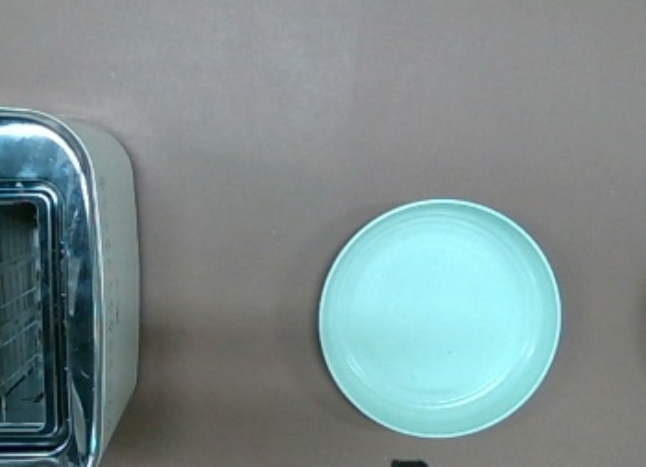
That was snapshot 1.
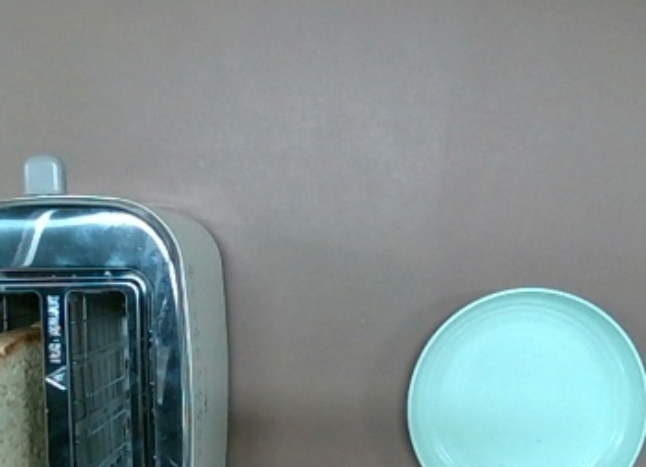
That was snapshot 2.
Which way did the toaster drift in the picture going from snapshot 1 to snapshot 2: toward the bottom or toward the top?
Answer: toward the bottom
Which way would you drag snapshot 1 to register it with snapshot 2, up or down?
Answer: down
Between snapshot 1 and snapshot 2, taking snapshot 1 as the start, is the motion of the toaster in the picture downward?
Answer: yes
